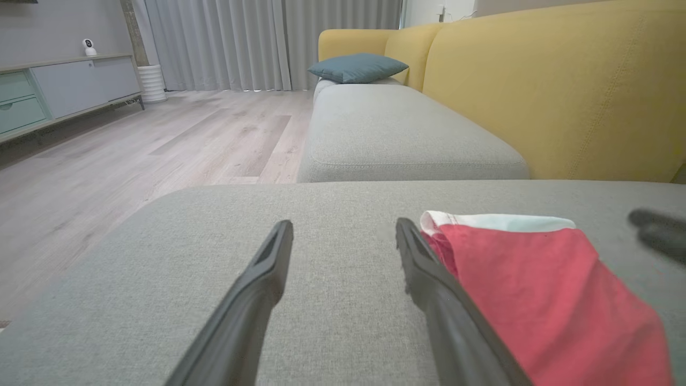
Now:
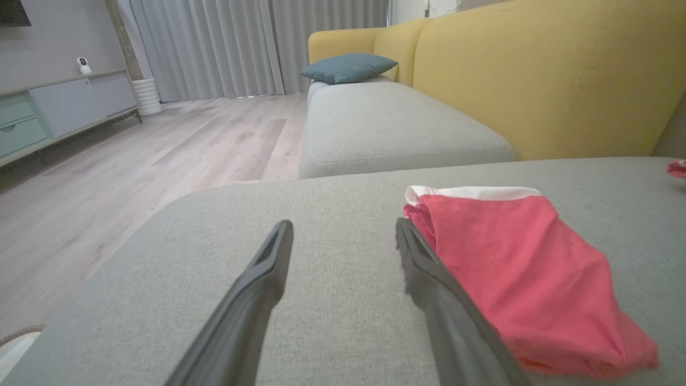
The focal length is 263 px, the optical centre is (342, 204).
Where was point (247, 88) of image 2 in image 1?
[253, 81]
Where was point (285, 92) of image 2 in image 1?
[292, 88]
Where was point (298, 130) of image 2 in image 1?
[302, 128]
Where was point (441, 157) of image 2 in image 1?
[451, 169]
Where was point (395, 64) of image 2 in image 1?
[406, 67]
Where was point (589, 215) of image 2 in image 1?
[621, 251]
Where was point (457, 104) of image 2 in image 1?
[468, 113]
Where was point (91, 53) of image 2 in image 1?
[98, 36]
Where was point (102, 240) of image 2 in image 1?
[89, 229]
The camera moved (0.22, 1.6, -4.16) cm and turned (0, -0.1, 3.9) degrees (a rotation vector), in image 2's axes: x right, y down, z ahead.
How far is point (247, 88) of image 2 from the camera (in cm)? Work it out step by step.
In image 1: (253, 81)
Lens distortion: small
With the camera's turn undone = (253, 81) rotated by (0, 0.1, -3.9) degrees = (245, 87)
Parallax in x = 245 - 247 = -2 px, too small to triangulate
Estimated depth ≈ 347.4 cm
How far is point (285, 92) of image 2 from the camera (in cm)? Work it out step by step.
In image 1: (292, 88)
Lens distortion: small
With the camera's turn undone = (292, 88) rotated by (0, 0.1, -3.9) degrees = (285, 92)
Parallax in x = 285 - 285 = 0 px, too small to triangulate
Estimated depth ≈ 353.8 cm
